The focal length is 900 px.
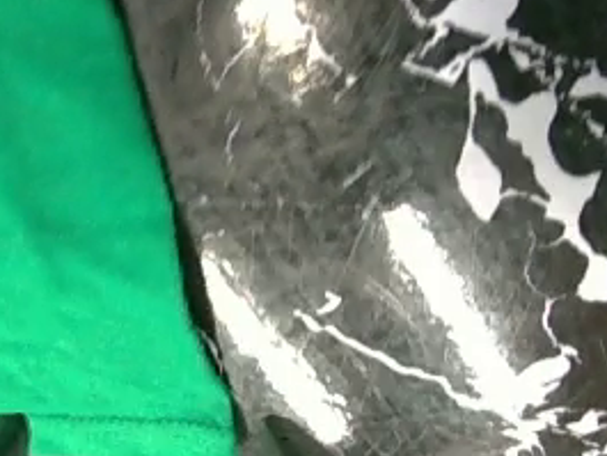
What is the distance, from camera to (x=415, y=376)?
0.186 meters

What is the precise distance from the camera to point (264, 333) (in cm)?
18.3

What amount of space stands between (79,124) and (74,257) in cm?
3.4

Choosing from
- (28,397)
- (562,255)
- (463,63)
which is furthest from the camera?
(28,397)

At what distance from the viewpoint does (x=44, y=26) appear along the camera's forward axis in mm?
134

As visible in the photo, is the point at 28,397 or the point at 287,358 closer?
the point at 287,358

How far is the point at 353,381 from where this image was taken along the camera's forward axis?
0.626 ft

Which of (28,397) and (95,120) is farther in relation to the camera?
(28,397)

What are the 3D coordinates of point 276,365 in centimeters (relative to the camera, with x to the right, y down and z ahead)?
(-0.6, 2.9, 19.1)

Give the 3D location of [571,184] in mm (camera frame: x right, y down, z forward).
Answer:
(40, -6, 146)

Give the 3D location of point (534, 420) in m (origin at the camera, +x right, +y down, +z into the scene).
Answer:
(0.047, 0.040, 0.192)

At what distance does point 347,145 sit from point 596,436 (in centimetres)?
9.0

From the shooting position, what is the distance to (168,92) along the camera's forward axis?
14.2 centimetres

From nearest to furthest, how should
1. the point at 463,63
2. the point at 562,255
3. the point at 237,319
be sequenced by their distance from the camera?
the point at 463,63, the point at 562,255, the point at 237,319

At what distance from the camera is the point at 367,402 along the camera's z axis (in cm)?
19.6

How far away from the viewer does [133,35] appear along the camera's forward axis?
0.135 metres

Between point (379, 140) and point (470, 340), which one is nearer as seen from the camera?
point (379, 140)

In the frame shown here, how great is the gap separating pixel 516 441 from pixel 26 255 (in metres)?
0.111

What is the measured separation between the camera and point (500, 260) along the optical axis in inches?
6.29

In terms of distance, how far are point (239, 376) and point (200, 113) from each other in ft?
0.236

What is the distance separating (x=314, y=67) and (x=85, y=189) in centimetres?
4.8

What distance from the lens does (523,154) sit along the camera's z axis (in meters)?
0.143

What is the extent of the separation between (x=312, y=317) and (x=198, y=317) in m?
0.024
